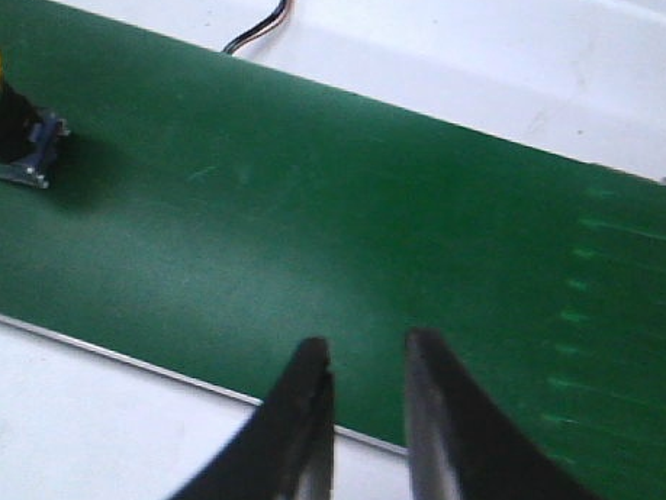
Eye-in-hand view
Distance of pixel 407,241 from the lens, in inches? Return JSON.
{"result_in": 12.3}
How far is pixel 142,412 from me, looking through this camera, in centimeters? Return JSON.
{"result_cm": 36.0}
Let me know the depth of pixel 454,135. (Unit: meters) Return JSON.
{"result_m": 0.326}
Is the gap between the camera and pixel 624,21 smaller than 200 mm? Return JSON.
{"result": false}
